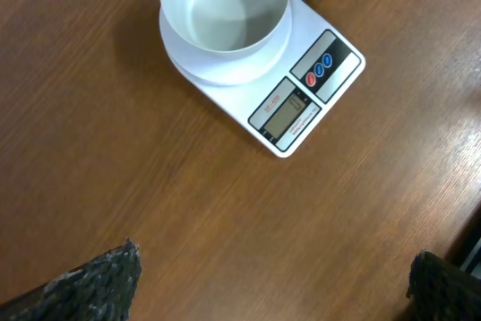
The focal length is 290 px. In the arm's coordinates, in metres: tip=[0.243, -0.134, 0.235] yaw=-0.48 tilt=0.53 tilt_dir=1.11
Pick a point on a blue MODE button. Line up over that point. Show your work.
Blue MODE button: pixel (328, 59)
Where the gripper would land: (281, 206)
Error right in the image ≈ 0.052 m
Error up in the image ≈ 0.168 m
Image right, in the arm's axes = (cos(yaw), sin(yaw)) = (cos(-0.48), sin(-0.48)) = (0.887, -0.462)
Image up, in the arm's axes = (-sin(yaw), cos(yaw)) = (0.462, 0.887)
Move = error right · image right + error up · image up = 0.052 · (0.887, -0.462) + 0.168 · (0.462, 0.887) = (0.124, 0.125) m
Goal = tip + move = (0.243, -0.134) + (0.124, 0.125) = (0.367, -0.009) m
Length of the move = √(0.124² + 0.125²) = 0.176 m
Lined up before moving (within 0.02 m)? 0.176 ≥ 0.02, so no
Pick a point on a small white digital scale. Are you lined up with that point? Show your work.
Small white digital scale: pixel (276, 88)
Where the gripper would land: (281, 206)
Error right in the image ≈ -0.007 m
Error up in the image ≈ 0.133 m
Image right, in the arm's axes = (cos(yaw), sin(yaw)) = (cos(-0.48), sin(-0.48)) = (0.887, -0.462)
Image up, in the arm's axes = (-sin(yaw), cos(yaw)) = (0.462, 0.887)
Move = error right · image right + error up · image up = -0.007 · (0.887, -0.462) + 0.133 · (0.462, 0.887) = (0.055, 0.121) m
Goal = tip + move = (0.243, -0.134) + (0.055, 0.121) = (0.298, -0.013) m
Length of the move = √(0.055² + 0.121²) = 0.133 m
Lined up (within 0.02 m)? 0.133 ≥ 0.02, so no
